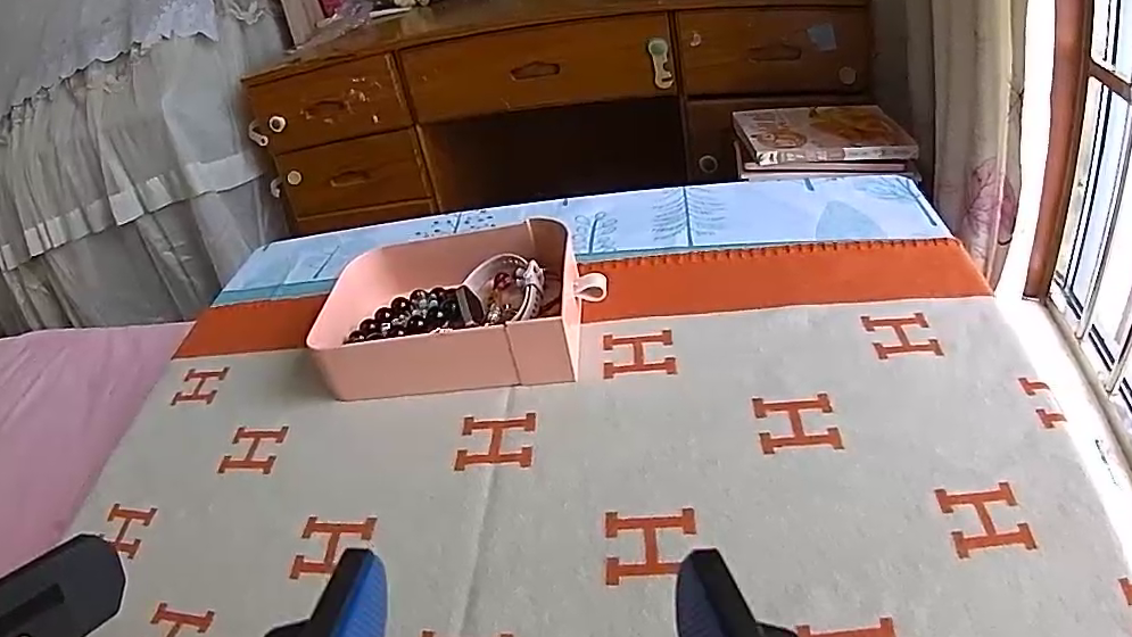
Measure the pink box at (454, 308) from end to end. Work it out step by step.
Physical size ≈ 20.1 cm
Edges: (315, 320), (600, 296)
Size in pixels = √((600 - 315)² + (320 - 296)²) = 286 px
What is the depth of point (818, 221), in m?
0.526
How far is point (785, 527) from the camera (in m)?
0.321
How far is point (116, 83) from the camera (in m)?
1.219
